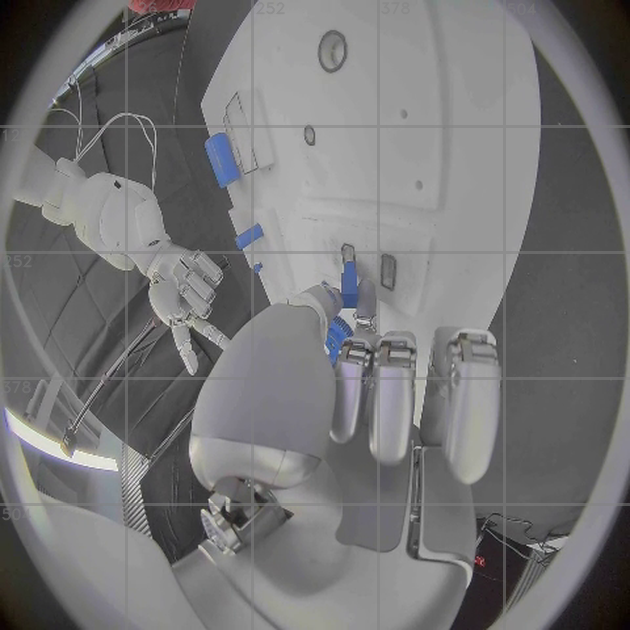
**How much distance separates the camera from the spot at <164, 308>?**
19.2 cm.

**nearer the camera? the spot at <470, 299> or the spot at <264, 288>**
The spot at <470, 299>.

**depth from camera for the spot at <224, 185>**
20.6 cm.

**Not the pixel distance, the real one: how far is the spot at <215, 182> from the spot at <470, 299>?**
44.3 cm.

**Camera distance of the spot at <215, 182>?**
30.6 cm.

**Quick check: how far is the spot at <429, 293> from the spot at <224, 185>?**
26.8 cm.

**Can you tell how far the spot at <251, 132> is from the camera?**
13.1 cm.

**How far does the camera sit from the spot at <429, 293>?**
11.1 cm.

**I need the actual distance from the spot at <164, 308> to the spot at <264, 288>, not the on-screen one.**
23.0 cm.

